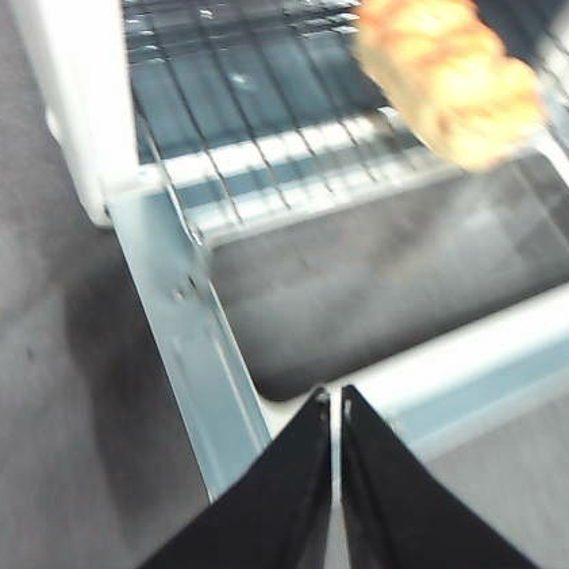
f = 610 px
Please say distance from gripper finger tip until the bread. In millimeters, please.
about 188 mm
From the wrist camera view, how far is the oven from the fingertips, in millimeters?
about 229 mm
